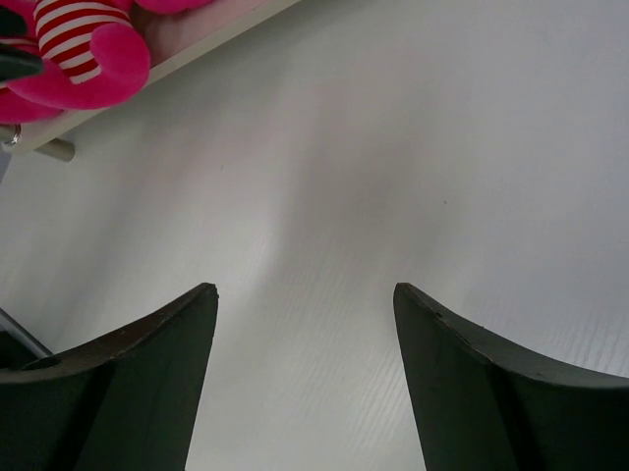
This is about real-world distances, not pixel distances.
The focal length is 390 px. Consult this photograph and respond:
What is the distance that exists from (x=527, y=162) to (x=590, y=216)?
0.182ft

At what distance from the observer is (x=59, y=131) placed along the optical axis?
410 millimetres

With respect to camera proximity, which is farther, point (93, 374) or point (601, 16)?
point (601, 16)

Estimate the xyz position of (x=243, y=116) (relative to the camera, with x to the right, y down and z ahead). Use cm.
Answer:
(-7.1, -12.3, 38.5)

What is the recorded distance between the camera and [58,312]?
0.45 meters

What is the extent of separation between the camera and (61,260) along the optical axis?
1.512ft

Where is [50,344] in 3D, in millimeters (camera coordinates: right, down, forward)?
(-309, 125, 446)

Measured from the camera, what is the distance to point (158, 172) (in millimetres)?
419

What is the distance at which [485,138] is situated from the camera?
0.29 m

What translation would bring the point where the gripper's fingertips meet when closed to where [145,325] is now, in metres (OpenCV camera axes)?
(-0.040, 0.002, -0.050)

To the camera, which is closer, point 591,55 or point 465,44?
point 591,55

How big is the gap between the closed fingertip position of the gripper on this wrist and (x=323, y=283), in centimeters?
17.8

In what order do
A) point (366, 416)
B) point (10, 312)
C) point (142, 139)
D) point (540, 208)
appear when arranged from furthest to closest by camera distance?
point (10, 312)
point (142, 139)
point (366, 416)
point (540, 208)

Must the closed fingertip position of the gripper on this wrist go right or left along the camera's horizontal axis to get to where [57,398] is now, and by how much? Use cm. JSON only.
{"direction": "left", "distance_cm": 3.3}

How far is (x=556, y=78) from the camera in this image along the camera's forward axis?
279 millimetres

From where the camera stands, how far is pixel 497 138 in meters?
0.29

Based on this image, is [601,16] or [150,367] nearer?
[150,367]

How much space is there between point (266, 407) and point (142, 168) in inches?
11.36

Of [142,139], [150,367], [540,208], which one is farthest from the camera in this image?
[142,139]

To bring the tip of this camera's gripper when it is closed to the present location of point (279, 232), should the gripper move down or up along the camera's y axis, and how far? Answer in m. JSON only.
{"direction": "up", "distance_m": 0.026}

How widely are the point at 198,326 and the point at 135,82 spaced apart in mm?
289

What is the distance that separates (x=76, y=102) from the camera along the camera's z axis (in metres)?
0.32

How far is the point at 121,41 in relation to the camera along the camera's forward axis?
30.4 centimetres

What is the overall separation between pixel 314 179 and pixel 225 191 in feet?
0.31

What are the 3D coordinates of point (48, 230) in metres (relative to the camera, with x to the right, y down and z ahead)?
(-0.334, -0.011, 0.478)

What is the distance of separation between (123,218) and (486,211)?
14.66 inches

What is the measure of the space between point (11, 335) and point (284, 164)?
409 millimetres
